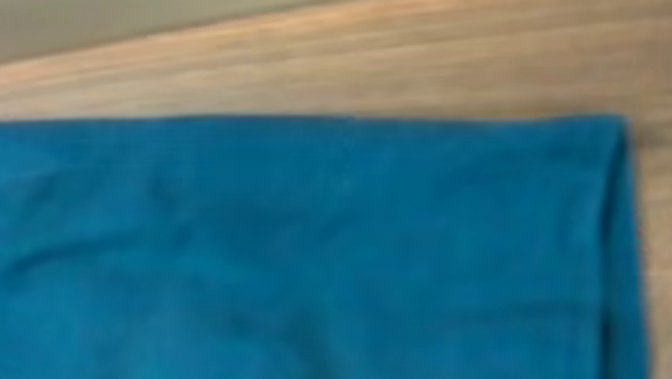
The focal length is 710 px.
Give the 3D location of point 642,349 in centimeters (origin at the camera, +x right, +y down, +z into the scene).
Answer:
(12.3, 6.4, 28.1)

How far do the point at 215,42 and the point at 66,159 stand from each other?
109 mm

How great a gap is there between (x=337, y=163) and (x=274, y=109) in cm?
5.4

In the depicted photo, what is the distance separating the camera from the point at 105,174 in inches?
15.46

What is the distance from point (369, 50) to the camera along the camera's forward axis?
379 mm

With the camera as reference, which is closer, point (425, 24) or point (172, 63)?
point (425, 24)

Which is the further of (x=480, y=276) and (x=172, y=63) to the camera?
(x=172, y=63)

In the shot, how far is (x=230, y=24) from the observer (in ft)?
1.368

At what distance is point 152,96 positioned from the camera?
0.414 meters

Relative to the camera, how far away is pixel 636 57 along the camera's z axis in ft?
1.089

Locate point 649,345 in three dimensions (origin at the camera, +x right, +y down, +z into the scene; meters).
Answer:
(0.126, 0.062, 0.282)

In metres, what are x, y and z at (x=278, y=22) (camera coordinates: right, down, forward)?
(-0.033, -0.098, 0.407)

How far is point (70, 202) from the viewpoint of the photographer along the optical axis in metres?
0.390

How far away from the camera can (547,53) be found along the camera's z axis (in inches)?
13.65

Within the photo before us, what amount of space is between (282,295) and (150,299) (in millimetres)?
70

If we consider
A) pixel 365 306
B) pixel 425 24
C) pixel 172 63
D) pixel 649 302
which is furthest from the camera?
pixel 172 63

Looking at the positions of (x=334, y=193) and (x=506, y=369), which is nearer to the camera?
(x=506, y=369)

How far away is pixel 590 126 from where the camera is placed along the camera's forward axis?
0.320m

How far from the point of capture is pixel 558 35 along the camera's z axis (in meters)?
0.349

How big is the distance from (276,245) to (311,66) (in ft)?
0.348

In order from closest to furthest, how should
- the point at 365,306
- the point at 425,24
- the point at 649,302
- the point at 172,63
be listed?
the point at 649,302, the point at 365,306, the point at 425,24, the point at 172,63

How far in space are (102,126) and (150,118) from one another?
30 millimetres

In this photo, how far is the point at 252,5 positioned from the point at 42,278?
19.1 centimetres
